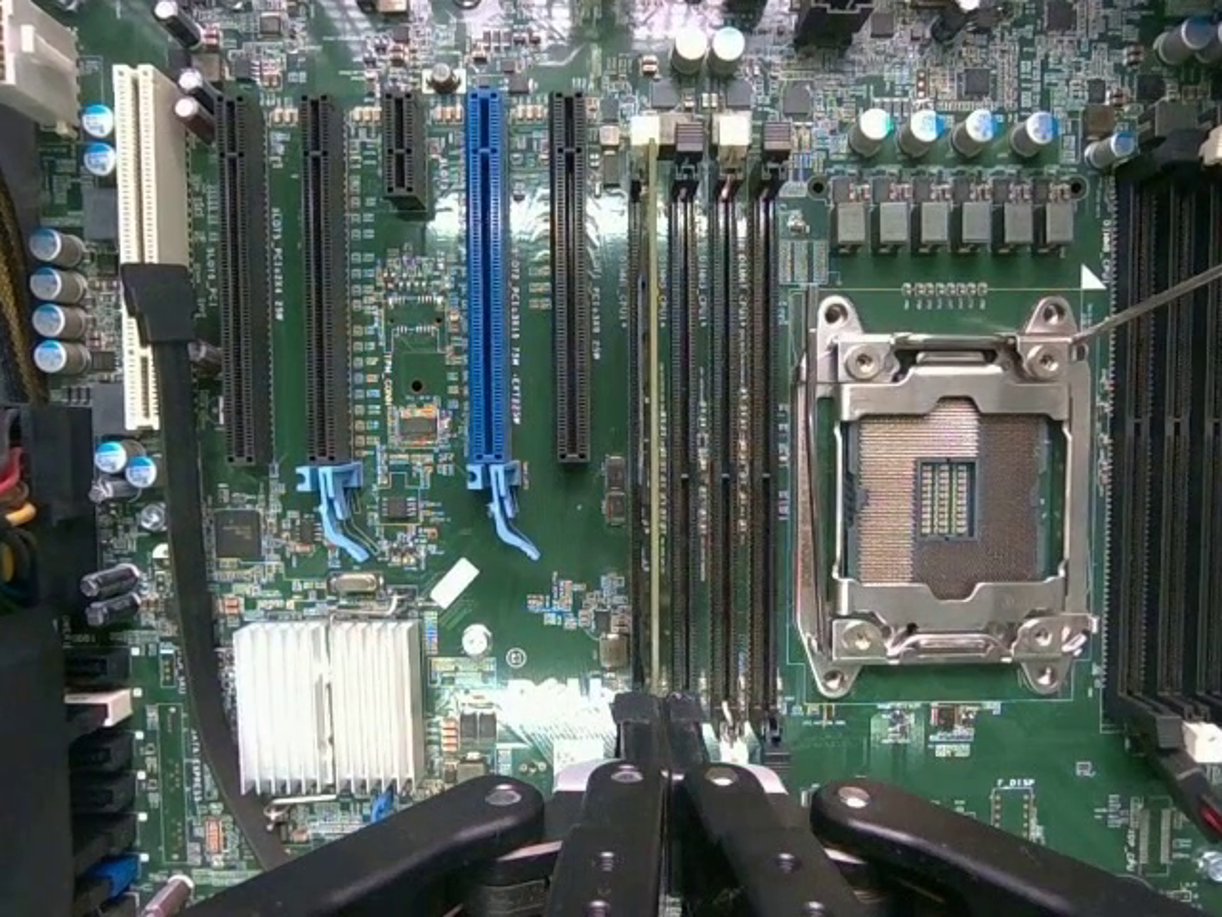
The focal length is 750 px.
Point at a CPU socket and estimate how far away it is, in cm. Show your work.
Pixel: (944, 444)
Edges: (941, 338), (944, 664)
Size in pixels = √((944 − 941)² + (664 − 338)²) = 326 px
Physical size ≈ 8.4 cm
Depth = focal length × physical size / size in pixels = 750 × 8.4 / 326 = 19.3 cm
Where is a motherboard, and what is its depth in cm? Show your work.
Pixel: (642, 348)
Edges: (92, 456), (1125, 456)
Size in pixels = 1125 − 92 = 1033 px
Physical size ≈ 26.5 cm
Depth = focal length × physical size / size in pixels = 750 × 26.5 / 1033 = 19.2 cm
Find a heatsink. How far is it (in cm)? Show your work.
Pixel: (329, 692)
Edges: (236, 708), (420, 704)
Size in pixels = √((420 − 236)² + (708 − 704)²) = 184 px
Physical size ≈ 4.5 cm
Depth = focal length × physical size / size in pixels = 750 × 4.5 / 184 = 18.3 cm
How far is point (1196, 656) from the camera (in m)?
0.195
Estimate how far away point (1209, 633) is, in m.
0.196
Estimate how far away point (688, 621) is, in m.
0.195
